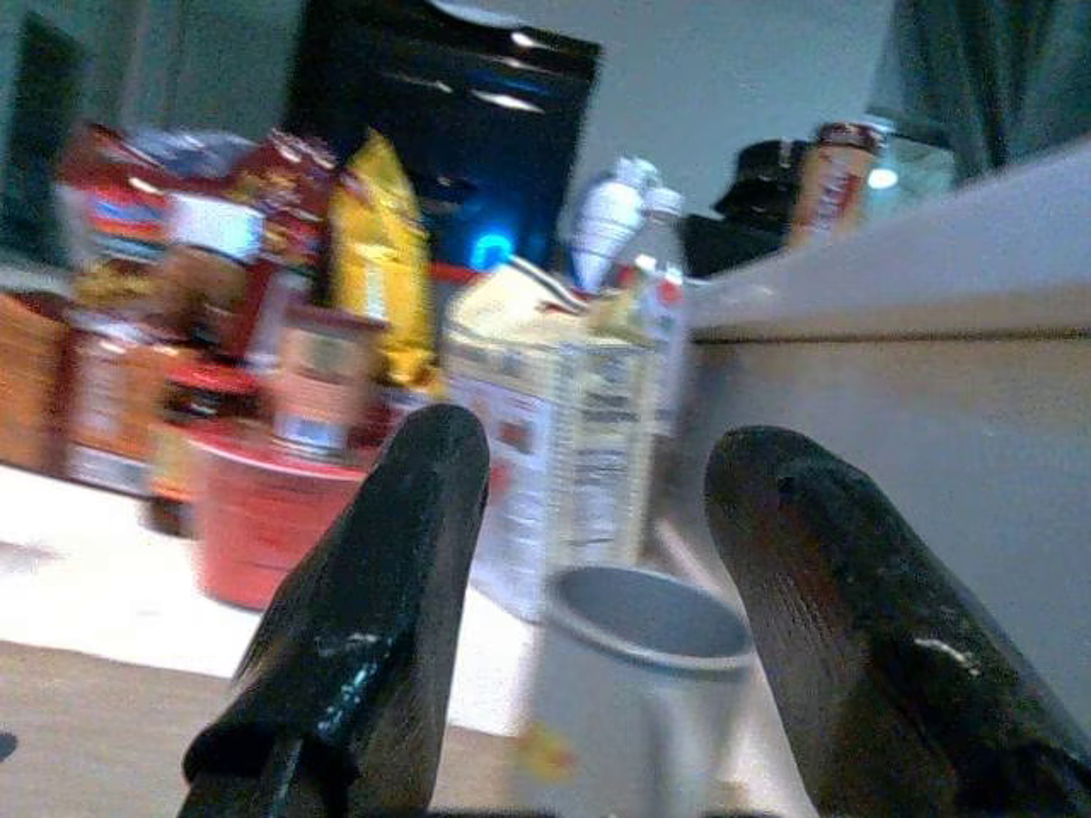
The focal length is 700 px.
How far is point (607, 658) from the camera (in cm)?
21.7
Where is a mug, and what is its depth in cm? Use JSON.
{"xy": [634, 682], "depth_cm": 21.3}
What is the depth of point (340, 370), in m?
0.38
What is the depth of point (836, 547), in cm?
6.8
